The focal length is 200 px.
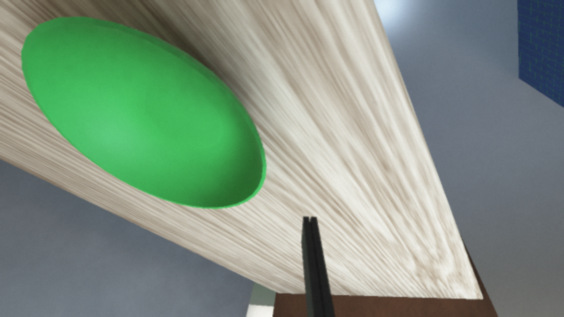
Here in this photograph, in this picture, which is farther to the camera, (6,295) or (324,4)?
(6,295)

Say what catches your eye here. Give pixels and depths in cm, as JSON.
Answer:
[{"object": "bowl", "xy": [144, 112], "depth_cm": 18.9}]

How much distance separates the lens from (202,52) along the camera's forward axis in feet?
0.475

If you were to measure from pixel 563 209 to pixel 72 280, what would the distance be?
6.597 ft

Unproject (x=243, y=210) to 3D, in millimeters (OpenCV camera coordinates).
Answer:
(-58, 78, 303)

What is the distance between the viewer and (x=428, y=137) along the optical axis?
2.880 feet

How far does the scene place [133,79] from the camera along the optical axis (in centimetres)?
16.5

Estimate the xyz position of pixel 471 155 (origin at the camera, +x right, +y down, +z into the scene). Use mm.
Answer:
(858, -14, 904)

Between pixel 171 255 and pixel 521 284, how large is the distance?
280.2 cm

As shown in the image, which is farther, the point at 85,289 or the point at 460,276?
the point at 85,289

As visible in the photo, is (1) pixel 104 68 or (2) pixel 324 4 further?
(1) pixel 104 68

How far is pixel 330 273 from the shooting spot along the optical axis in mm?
443

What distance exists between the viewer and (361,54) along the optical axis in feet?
0.421

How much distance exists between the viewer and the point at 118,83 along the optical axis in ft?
0.539

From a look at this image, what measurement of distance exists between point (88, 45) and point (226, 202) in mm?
157

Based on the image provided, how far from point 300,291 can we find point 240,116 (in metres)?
0.628

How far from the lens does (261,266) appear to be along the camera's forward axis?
0.493 m

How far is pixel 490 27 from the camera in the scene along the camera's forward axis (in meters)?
0.587
